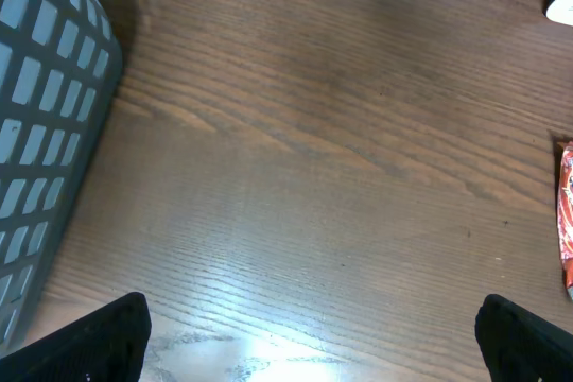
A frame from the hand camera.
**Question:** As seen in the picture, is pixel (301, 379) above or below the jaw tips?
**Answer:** below

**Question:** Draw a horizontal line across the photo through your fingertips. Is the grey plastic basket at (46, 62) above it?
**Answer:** yes

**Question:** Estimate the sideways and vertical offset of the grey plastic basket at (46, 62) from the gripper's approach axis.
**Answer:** left by 6.2in and up by 2.1in

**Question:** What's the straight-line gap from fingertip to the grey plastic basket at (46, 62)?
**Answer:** around 8.7in

